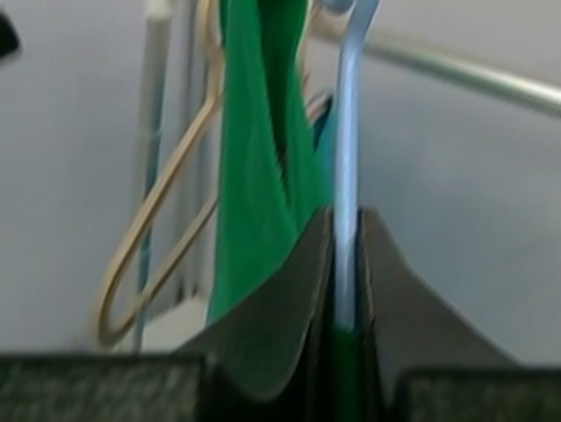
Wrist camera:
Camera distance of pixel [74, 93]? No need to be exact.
33 in
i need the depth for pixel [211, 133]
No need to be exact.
38 in
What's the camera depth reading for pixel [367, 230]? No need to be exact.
5 in
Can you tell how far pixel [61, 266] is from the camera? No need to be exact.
36 in
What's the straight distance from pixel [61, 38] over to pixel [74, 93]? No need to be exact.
3 in
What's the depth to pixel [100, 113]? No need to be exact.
34 in
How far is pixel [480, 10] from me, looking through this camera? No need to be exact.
26 in
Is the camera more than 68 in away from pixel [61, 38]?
no
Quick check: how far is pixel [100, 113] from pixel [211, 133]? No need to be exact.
6 in
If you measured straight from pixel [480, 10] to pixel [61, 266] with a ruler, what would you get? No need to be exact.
23 in
